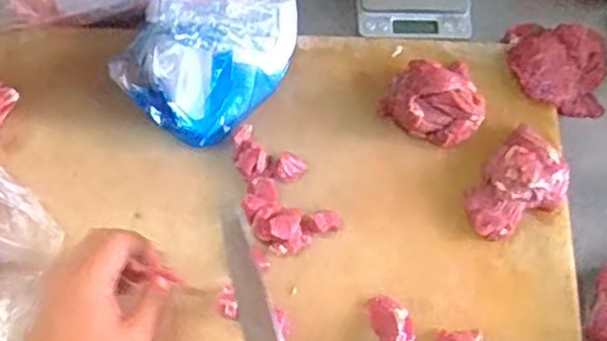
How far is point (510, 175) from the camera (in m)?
0.506
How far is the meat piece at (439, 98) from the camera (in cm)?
54.8
